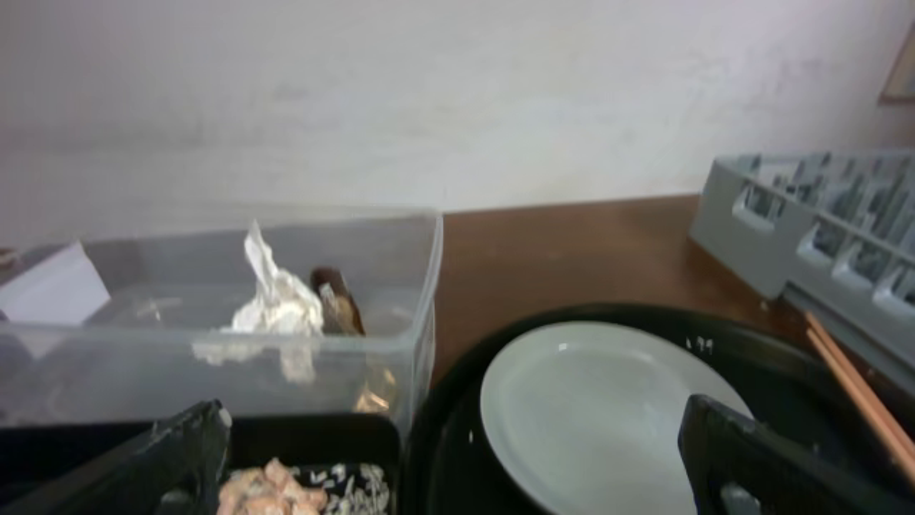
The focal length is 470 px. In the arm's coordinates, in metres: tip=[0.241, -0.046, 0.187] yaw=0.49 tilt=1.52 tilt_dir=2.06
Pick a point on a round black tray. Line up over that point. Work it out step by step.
Round black tray: pixel (455, 481)
Where the gripper would land: below the image
Gap right in the image ≈ 0.001 m
Gap up in the image ≈ 0.123 m
Image right, in the arm's axes = (cos(yaw), sin(yaw)) = (cos(0.49), sin(0.49)) = (0.882, 0.471)
Image up, in the arm's axes = (-sin(yaw), cos(yaw)) = (-0.471, 0.882)
Move = gap right · image right + gap up · image up = 0.001 · (0.882, 0.471) + 0.123 · (-0.471, 0.882) = (-0.057, 0.109) m
New position = tip + move = (0.241, -0.046) + (-0.057, 0.109) = (0.184, 0.063) m
Distance to move = √((-0.057)² + 0.109²) = 0.123 m
Already lined up (within 0.02 m)? 0.123 ≥ 0.02, so no
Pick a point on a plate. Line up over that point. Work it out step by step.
Plate: pixel (589, 384)
Where the gripper would land: below the image
Gap right in the image ≈ 0.106 m
Gap up in the image ≈ 0.205 m
Image right, in the arm's axes = (cos(yaw), sin(yaw)) = (cos(0.49), sin(0.49)) = (0.882, 0.471)
Image up, in the arm's axes = (-sin(yaw), cos(yaw)) = (-0.471, 0.882)
Move = gap right · image right + gap up · image up = 0.106 · (0.882, 0.471) + 0.205 · (-0.471, 0.882) = (-0.003, 0.231) m
New position = tip + move = (0.241, -0.046) + (-0.003, 0.231) = (0.238, 0.185) m
Distance to move = √((-0.003)² + 0.231²) = 0.231 m
Already lined up (within 0.02 m)? 0.231 ≥ 0.02, so no
